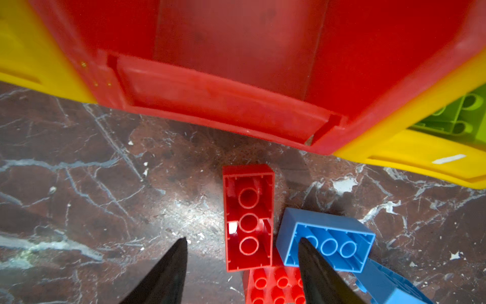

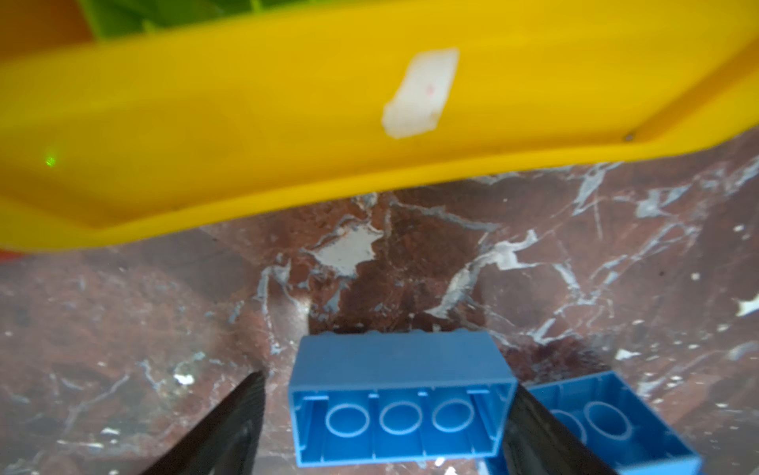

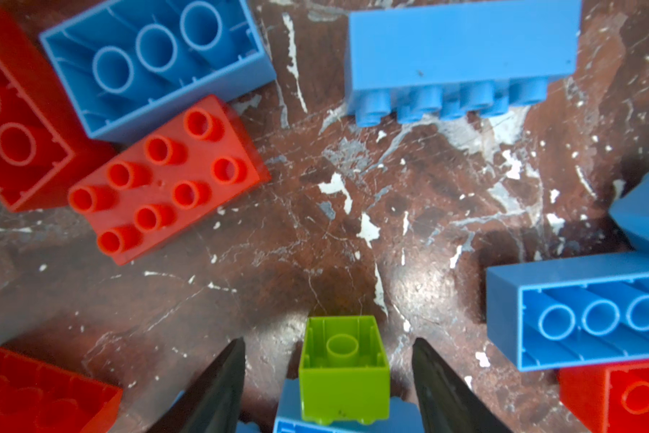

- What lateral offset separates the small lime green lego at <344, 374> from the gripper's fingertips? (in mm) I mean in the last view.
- Right 7 mm.
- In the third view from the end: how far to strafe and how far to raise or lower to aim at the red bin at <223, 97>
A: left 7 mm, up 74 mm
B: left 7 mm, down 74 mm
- A: left 7 mm, up 74 mm
